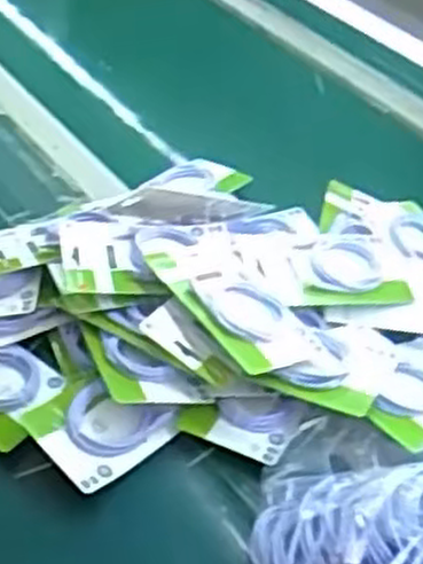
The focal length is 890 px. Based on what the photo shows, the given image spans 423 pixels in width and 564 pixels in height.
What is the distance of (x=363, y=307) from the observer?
957mm

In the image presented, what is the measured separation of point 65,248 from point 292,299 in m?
0.243

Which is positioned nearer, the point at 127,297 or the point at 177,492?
the point at 177,492

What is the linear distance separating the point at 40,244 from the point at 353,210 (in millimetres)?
377

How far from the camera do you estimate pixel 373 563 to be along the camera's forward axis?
693 millimetres

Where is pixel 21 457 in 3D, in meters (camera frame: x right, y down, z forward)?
(-0.180, 0.166, 0.842)

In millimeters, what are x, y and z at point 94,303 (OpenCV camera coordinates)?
(-119, 21, 901)

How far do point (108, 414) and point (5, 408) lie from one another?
3.98 inches

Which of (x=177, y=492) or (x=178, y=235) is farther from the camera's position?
(x=178, y=235)

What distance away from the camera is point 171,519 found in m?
0.805

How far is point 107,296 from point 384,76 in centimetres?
65.2

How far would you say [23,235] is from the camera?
103.4cm

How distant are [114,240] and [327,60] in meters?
0.666

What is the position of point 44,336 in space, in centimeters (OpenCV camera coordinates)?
(-17.8, 5.8, 94.4)

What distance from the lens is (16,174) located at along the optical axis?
119.6cm

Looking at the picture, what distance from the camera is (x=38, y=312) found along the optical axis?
0.935 m

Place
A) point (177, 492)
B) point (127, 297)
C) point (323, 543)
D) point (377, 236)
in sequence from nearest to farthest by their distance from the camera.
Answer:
point (323, 543) < point (177, 492) < point (127, 297) < point (377, 236)

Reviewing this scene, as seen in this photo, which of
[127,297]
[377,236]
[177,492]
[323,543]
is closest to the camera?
[323,543]

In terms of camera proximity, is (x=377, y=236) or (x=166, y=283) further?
(x=377, y=236)

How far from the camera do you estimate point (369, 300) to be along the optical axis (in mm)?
961

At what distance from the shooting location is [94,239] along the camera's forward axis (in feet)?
3.087

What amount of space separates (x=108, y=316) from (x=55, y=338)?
0.289 feet

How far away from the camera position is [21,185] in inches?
46.22
